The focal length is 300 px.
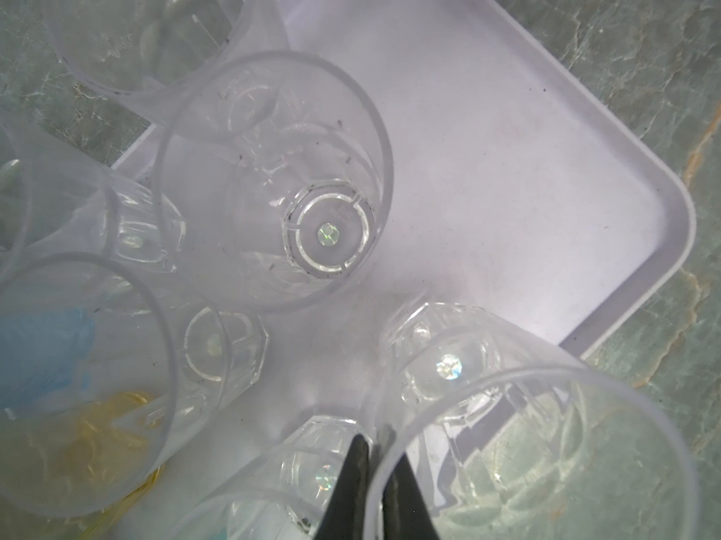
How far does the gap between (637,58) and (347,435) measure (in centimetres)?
27.3

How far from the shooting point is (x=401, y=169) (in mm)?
188

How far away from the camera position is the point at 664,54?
16.9cm

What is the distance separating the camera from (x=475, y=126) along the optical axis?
0.595 feet

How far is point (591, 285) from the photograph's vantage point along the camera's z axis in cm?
16.6

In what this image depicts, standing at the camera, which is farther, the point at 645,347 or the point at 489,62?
the point at 489,62

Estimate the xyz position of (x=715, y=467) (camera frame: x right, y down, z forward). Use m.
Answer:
(0.193, 0.101, 0.152)

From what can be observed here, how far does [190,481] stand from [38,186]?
0.563 ft

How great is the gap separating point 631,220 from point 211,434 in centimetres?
27.9

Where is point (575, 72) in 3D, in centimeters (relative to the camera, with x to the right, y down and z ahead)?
(13.0, -11.2, 17.7)

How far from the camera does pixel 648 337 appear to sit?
161 mm

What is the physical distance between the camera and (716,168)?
0.16 meters

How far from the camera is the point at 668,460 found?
6.03 inches

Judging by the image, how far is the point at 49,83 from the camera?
0.23 m

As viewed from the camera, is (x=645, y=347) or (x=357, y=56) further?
(x=357, y=56)

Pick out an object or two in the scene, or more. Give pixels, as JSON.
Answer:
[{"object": "clear plastic tumbler", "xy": [448, 365]}]

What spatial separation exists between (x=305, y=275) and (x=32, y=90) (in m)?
0.25

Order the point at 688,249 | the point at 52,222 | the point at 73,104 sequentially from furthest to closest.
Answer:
the point at 73,104 → the point at 688,249 → the point at 52,222
